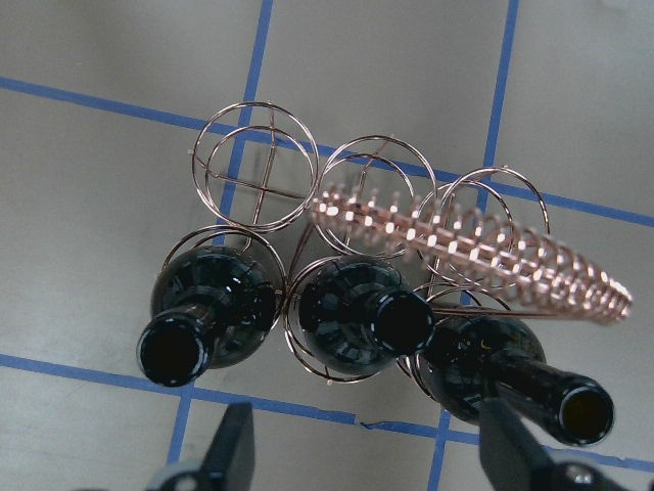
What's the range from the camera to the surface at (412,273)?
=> 44.5 centimeters from the camera.
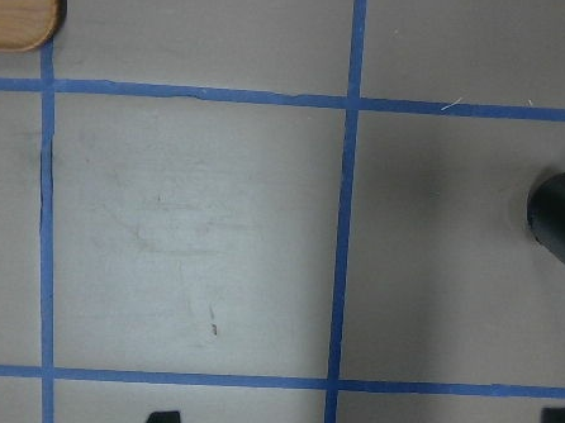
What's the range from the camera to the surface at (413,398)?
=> 50.4 centimeters from the camera.
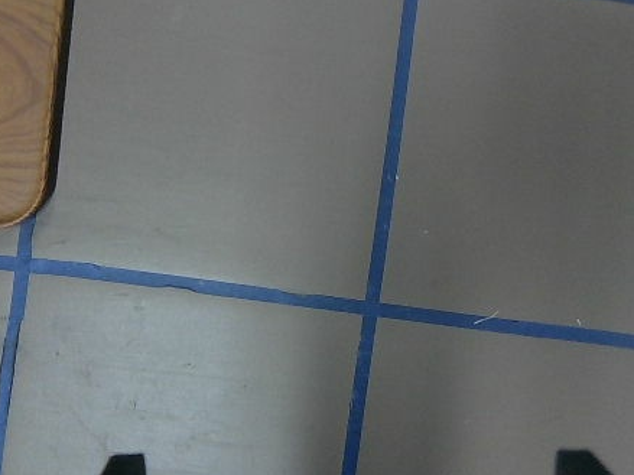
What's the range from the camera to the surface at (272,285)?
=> 46.2 centimeters from the camera.
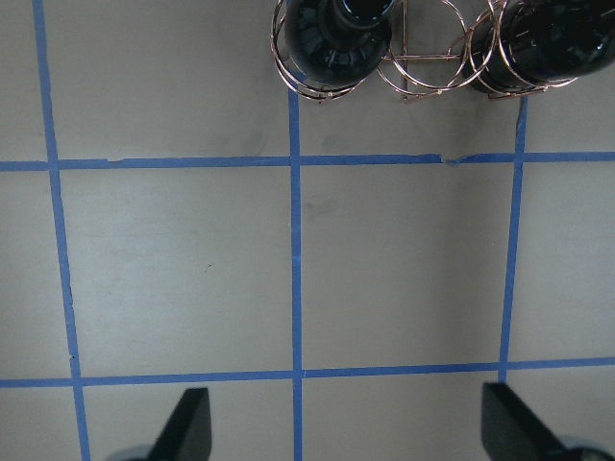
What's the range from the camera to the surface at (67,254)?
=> 46.5 centimeters from the camera.
